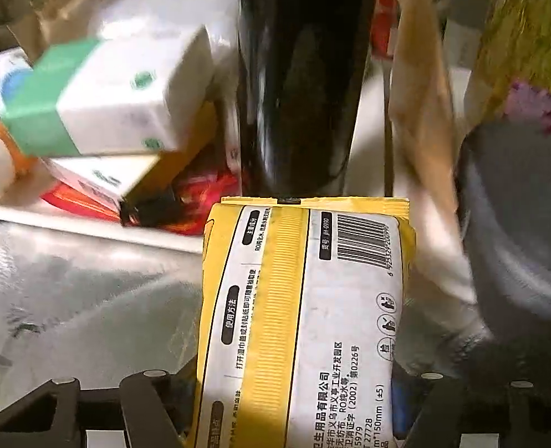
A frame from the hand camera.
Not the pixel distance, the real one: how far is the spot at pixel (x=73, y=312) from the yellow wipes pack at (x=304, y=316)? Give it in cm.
about 17.7 cm
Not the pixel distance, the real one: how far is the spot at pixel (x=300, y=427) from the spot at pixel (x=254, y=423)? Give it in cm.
about 1.2 cm
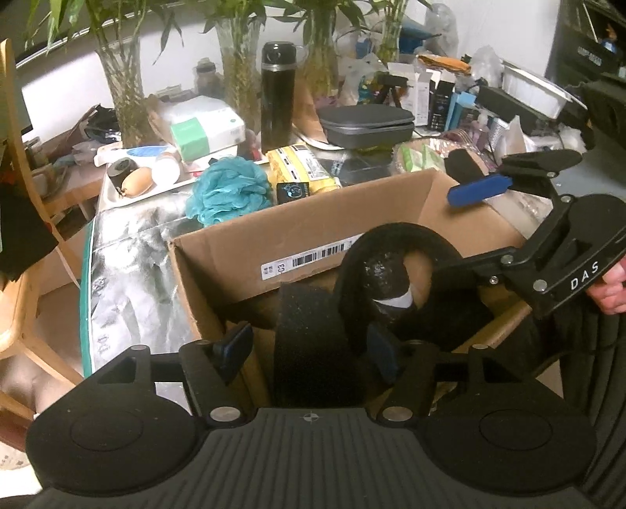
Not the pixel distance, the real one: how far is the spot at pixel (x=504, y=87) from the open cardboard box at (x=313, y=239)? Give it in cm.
about 84.1 cm
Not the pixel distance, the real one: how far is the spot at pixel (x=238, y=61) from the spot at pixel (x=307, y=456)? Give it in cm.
about 66.3 cm
